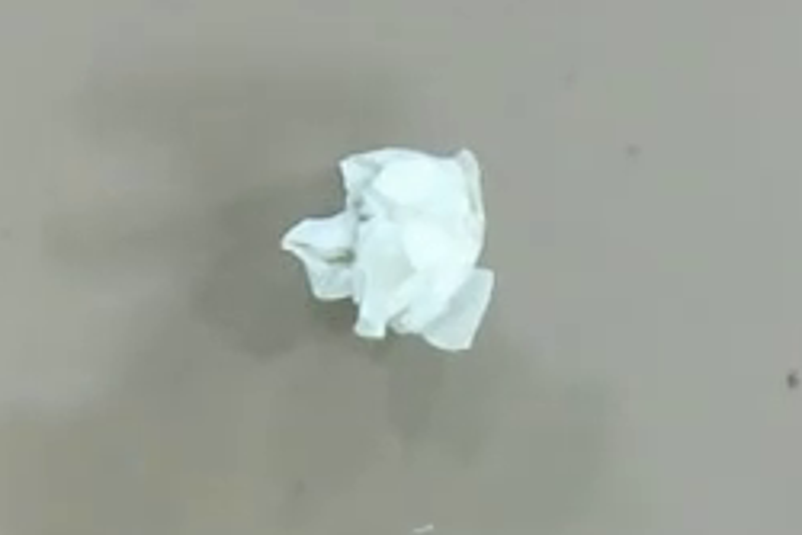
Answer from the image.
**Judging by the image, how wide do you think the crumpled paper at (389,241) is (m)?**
I'd estimate 0.050 meters.

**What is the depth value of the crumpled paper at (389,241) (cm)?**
26.7 centimeters, roughly.

